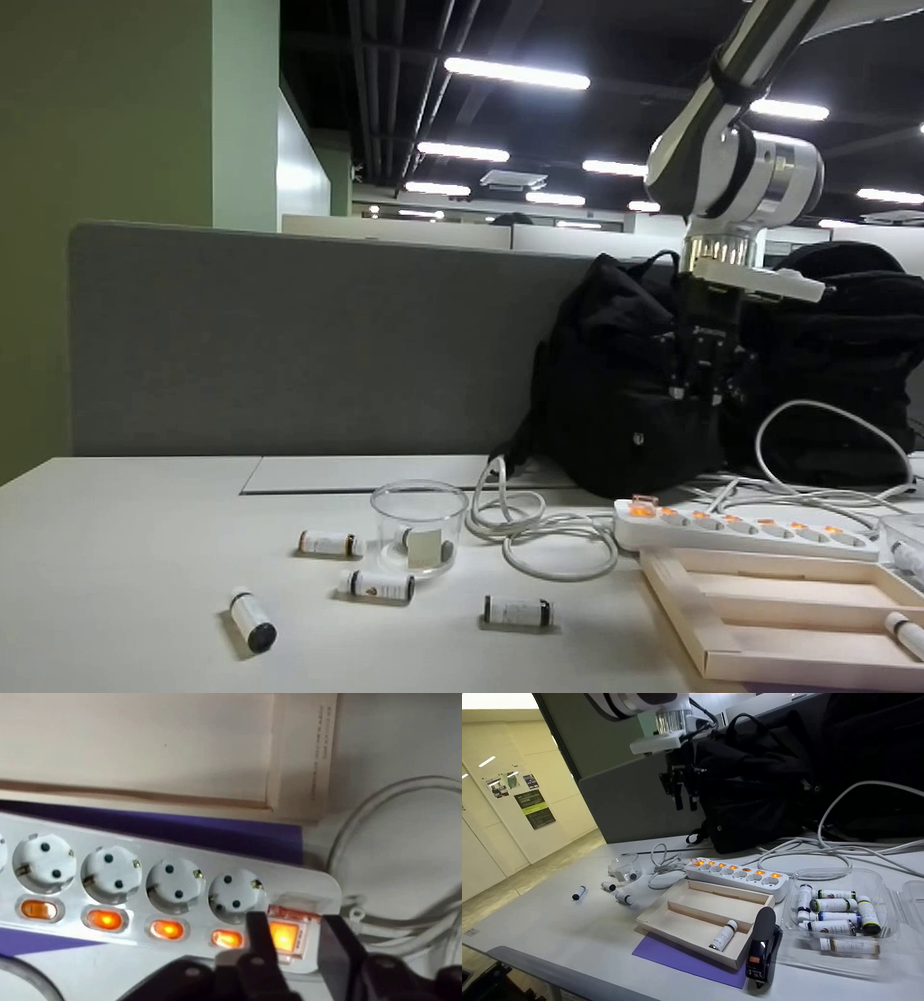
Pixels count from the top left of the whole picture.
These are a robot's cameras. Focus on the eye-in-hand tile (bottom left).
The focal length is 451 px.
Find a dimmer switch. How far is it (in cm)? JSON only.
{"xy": [37, 909], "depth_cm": 29.2}
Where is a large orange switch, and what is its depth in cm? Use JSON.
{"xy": [285, 936], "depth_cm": 31.8}
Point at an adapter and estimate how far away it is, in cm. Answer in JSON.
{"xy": [80, 847], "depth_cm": 28.6}
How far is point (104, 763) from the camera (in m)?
0.311
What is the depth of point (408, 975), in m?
0.125
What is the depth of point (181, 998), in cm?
10.8
